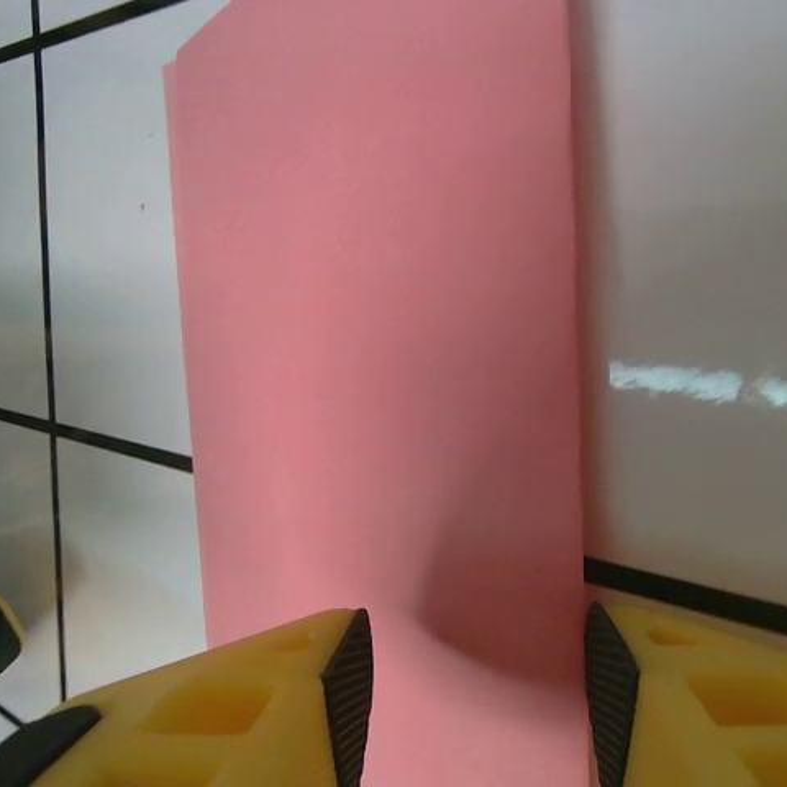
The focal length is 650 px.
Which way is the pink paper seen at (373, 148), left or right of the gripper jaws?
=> That's left.
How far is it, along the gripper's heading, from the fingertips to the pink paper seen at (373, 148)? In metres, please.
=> The pink paper seen at (373, 148) is 0.050 m ahead.
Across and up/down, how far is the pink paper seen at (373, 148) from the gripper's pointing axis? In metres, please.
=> To line the gripper up with the pink paper seen at (373, 148) in its own frame, it should move 0.018 m to the left and 0.062 m up.
